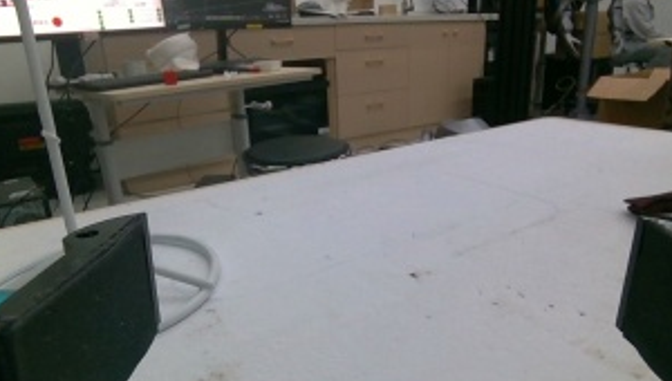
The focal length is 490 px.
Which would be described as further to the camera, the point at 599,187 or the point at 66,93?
the point at 66,93

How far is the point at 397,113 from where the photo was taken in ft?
11.035

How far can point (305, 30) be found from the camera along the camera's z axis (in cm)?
285.1

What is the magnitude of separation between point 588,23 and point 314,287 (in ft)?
11.948

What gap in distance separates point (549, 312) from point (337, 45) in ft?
9.537

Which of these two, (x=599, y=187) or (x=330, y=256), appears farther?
(x=599, y=187)

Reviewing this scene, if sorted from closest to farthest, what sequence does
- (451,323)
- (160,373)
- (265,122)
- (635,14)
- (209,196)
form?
(160,373) < (451,323) < (209,196) < (265,122) < (635,14)

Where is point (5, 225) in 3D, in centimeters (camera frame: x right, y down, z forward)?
(-98.4, 10.4, 144.0)

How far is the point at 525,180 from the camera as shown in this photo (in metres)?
0.443

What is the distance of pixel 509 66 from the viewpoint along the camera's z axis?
1495mm

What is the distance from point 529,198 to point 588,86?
11.894ft

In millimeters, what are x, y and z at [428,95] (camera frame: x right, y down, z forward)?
(654, -669, 3450)

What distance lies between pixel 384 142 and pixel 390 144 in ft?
0.159

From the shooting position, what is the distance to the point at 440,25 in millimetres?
3338

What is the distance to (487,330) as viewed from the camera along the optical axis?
0.747 ft

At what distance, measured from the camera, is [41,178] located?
8.114 feet

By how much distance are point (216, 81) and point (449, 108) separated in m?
2.389

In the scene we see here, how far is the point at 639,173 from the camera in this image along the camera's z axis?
44.7 centimetres

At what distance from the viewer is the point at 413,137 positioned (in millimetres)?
3454

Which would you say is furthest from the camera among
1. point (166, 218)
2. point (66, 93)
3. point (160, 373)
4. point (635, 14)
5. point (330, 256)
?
point (635, 14)

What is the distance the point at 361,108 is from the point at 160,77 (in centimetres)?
181.6

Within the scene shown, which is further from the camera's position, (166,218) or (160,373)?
(166,218)

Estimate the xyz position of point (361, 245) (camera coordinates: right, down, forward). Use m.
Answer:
(0.017, 0.037, 0.325)
